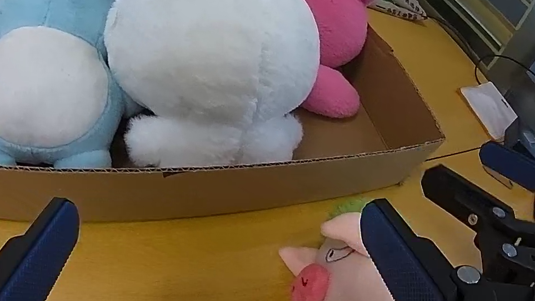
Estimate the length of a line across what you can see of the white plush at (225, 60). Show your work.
True span ≈ 14.9 cm
Endpoints: (110, 65), (319, 56)
Apparent span = √((319 - 110)² + (65 - 56)²) = 209 px
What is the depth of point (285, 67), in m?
0.218
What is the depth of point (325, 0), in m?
0.345
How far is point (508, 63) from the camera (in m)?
0.572
